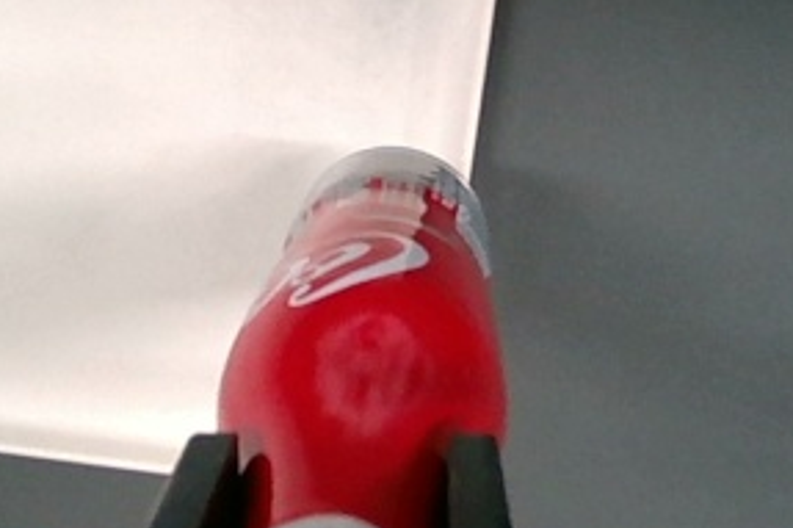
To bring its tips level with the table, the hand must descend 21.2 centimeters.
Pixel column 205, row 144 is 0.0 centimeters above the table.
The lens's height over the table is 35.9 centimeters.
